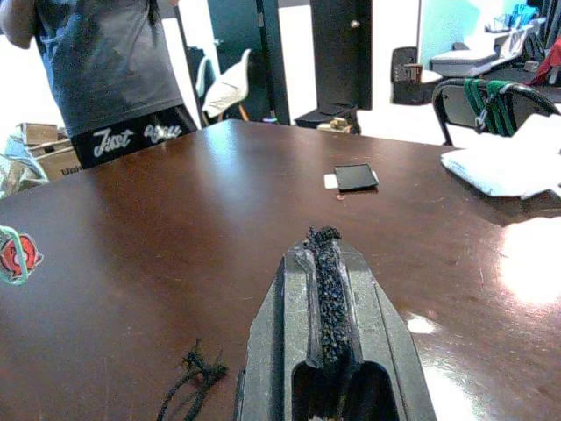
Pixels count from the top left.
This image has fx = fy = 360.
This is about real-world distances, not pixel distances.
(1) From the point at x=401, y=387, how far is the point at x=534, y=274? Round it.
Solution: around 33cm
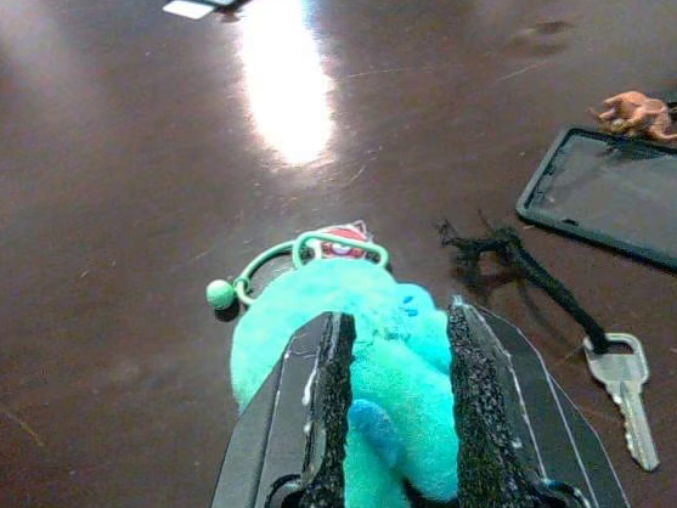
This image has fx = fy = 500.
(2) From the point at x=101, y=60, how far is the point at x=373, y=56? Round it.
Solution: around 22cm
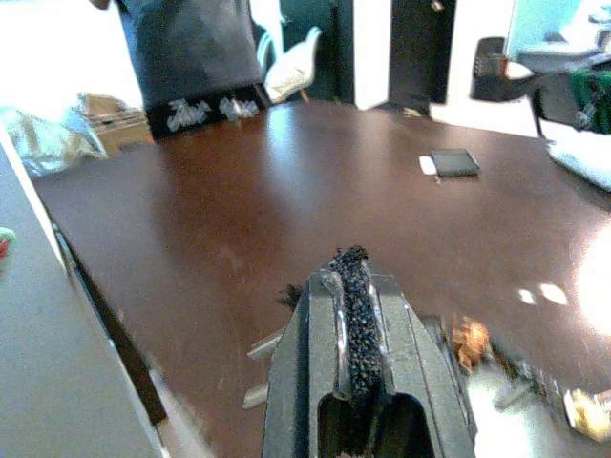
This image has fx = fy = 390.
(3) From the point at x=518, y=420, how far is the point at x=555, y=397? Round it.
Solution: around 3cm
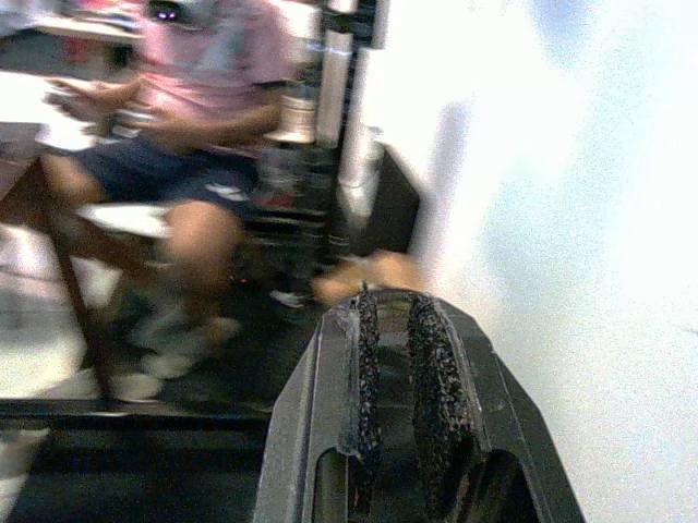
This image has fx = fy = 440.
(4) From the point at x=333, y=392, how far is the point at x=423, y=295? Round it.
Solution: around 4cm
